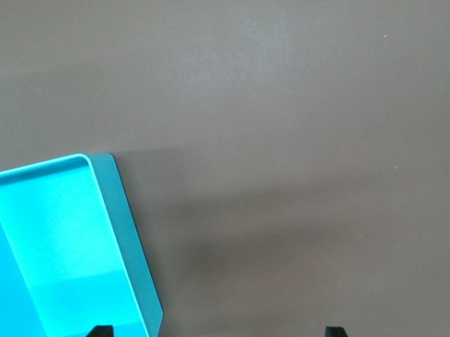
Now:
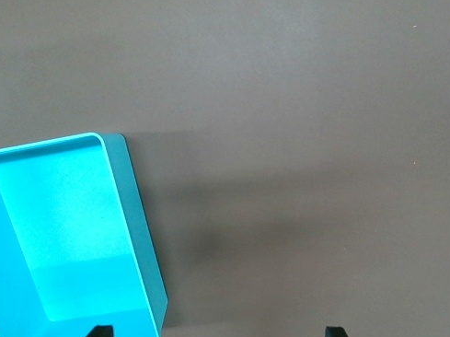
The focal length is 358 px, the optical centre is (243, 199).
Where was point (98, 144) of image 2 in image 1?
[86, 164]
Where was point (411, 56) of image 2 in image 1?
[384, 65]
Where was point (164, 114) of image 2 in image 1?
[150, 132]
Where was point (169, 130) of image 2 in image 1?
[156, 147]
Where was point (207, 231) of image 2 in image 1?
[198, 243]
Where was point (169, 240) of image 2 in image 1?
[162, 254]
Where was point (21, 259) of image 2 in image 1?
[19, 278]
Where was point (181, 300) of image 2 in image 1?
[176, 312]
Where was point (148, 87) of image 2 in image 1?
[133, 107]
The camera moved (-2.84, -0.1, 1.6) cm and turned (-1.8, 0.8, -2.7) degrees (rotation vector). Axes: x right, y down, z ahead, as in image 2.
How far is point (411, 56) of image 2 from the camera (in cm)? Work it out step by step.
Match in image 1: (384, 65)
Lens distortion: small
Corrected for the turn = (384, 65) rotated by (1.8, -0.8, 2.7) degrees = (386, 60)
Parallax in x = 386 - 411 = -25 px
Pixels from centre = 386 - 243 = 143 px
Depth = (focal length × move right - pixels from centre × move ahead) / parallax = (358 × (-2.84) - 143 × 1.6) / (-25) = (-1016.72 - 228.8) / (-25) = -1245.52 / (-25) = 49.8 cm
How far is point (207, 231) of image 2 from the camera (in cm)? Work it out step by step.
Match in image 1: (198, 243)
Lens distortion: small
Corrected for the turn = (198, 243) rotated by (1.8, -0.8, 2.7) degrees = (191, 229)
Parallax in x = 191 - 207 = -16 px
Pixels from centre = 191 - 243 = -52 px
Depth = (focal length × move right - pixels from centre × move ahead) / parallax = (358 × (-2.84) - (-52) × 1.6) / (-16) = (-1016.72 - (-83.2)) / (-16) = -933.52 / (-16) = 58.3 cm
